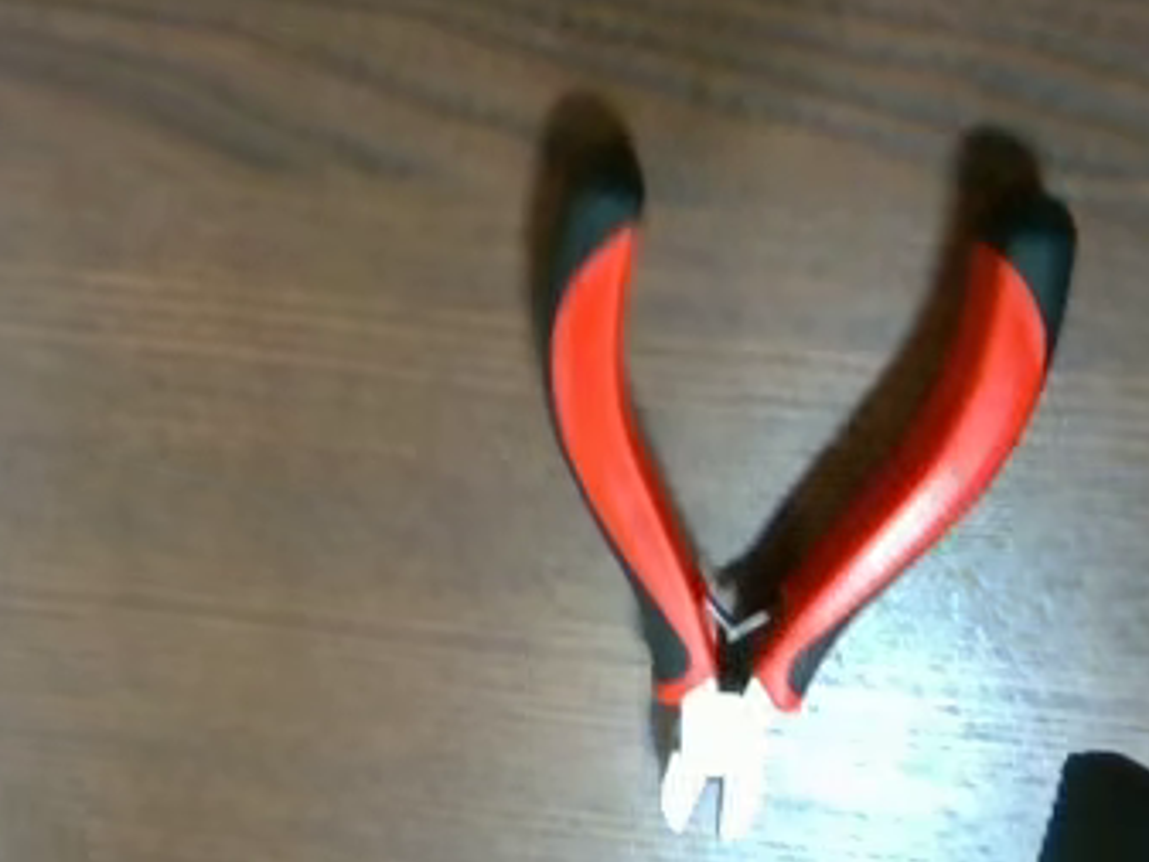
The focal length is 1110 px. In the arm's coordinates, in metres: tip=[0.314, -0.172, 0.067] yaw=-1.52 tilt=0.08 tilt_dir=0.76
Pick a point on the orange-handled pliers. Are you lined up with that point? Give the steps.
Orange-handled pliers: at (925, 485)
Where the gripper would land: (542, 448)
Offset right in the picture ≈ 0.053 m
Offset up in the picture ≈ 0.001 m
Picture right, in the arm's axes = (cos(yaw), sin(yaw)) = (cos(-1.52), sin(-1.52)) = (0.051, -0.999)
Picture up, in the arm's axes = (-sin(yaw), cos(yaw)) = (0.999, 0.051)
Move = offset right * picture right + offset up * picture up = 0.053 * (0.051, -0.999) + 0.001 * (0.999, 0.051) = (0.004, -0.053) m
Target = tip + move = (0.314, -0.172) + (0.004, -0.053) = (0.318, -0.225) m
Length of the move = sqrt(0.004^2 + (-0.053)^2) = 0.053 m
Lined up (within 0.02 m)? 0.053 >= 0.02, so no
